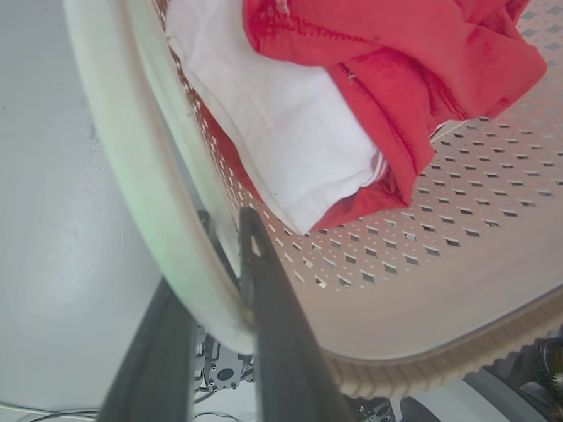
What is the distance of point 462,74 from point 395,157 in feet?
0.188

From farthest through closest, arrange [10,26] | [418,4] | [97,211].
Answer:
[97,211] > [10,26] > [418,4]

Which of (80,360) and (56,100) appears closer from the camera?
(56,100)

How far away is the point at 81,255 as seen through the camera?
1.573 feet

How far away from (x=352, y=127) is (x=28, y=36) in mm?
447

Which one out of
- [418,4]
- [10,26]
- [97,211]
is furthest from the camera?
[97,211]

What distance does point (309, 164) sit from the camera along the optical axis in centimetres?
18.0

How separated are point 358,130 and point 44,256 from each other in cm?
53.0

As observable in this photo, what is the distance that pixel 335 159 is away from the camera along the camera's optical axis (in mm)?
181

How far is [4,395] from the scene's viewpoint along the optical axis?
507 mm

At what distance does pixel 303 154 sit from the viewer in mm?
179

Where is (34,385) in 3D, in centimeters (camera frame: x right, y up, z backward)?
(-45.9, -33.1, -51.2)

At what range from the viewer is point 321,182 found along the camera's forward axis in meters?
0.183

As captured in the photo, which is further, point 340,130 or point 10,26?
point 10,26

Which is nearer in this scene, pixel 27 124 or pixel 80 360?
pixel 27 124

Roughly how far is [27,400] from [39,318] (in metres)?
0.185

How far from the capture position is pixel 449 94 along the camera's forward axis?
0.178m

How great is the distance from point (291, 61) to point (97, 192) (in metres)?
0.423

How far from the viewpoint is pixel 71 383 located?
50.8cm

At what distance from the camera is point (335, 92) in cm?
16.9

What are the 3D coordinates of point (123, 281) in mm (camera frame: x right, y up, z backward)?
(-273, -124, -505)

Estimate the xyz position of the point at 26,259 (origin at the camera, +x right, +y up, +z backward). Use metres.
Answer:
(-0.418, -0.083, -0.449)

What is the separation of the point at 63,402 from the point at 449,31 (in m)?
0.767
